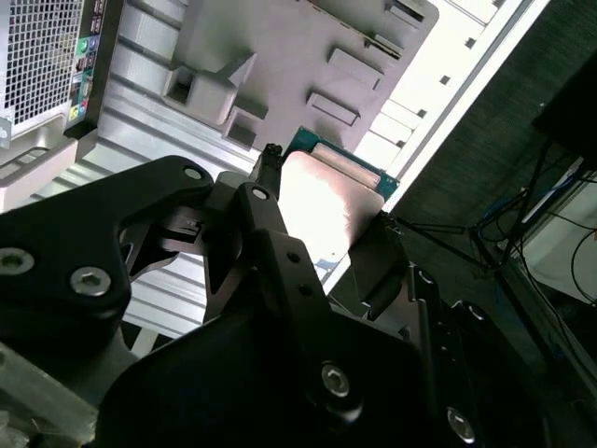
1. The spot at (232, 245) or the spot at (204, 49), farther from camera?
spot at (204, 49)
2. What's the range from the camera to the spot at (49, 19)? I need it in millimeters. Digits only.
278
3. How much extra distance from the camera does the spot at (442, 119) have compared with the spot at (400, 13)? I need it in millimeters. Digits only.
78
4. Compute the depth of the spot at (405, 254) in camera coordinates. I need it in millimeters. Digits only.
130
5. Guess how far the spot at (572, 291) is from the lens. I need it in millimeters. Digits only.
1424
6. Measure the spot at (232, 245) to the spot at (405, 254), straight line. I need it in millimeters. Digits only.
62
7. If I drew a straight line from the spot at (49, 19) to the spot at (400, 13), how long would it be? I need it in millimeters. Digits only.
285
